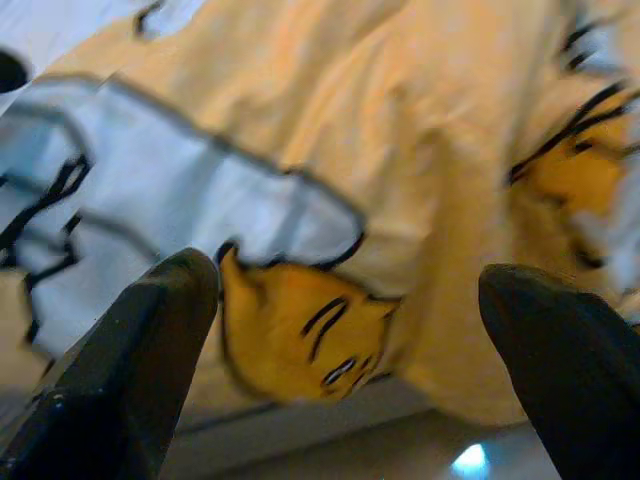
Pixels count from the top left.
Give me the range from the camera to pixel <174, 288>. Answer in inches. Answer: 3.1 in.
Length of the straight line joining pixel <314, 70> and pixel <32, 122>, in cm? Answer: 16.5 cm.
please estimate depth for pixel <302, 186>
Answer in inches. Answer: 9.3 in.
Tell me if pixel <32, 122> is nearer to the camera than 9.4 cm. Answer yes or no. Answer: No.
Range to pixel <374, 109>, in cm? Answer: 24.1 cm.
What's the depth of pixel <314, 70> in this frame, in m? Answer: 0.250 m.
